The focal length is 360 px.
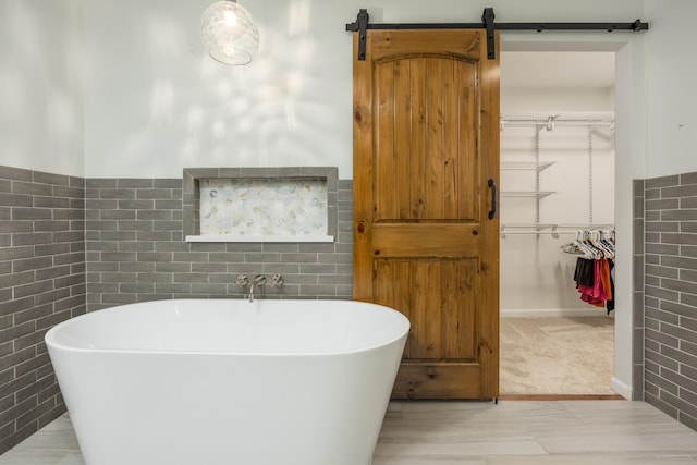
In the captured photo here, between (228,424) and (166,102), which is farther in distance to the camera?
(166,102)

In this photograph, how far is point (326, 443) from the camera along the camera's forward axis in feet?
4.40

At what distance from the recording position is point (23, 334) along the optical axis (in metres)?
1.83

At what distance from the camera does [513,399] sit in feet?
7.18

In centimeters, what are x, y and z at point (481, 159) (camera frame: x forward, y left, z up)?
(213, -78, 43)

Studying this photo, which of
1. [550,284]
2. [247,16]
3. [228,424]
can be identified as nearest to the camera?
[228,424]

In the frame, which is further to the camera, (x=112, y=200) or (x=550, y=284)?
(x=550, y=284)

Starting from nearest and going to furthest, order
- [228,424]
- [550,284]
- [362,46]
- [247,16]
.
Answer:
[228,424], [247,16], [362,46], [550,284]

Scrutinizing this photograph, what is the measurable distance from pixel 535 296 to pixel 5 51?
15.1 feet

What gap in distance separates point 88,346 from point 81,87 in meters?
1.57

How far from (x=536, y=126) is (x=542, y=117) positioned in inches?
5.0

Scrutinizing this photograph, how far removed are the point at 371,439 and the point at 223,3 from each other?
202cm

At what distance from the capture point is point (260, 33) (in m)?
2.23

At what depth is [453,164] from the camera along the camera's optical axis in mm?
2150

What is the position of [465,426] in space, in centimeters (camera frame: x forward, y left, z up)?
(191, -61, -101)

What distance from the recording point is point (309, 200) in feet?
7.79

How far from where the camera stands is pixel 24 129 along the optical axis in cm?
184

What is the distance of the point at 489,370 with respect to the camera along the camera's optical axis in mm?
2146

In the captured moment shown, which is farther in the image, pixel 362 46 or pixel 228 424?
pixel 362 46

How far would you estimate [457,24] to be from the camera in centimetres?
215

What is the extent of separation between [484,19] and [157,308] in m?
2.54

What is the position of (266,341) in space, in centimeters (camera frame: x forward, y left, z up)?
(212, 48, -63)

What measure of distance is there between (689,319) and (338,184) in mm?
2021
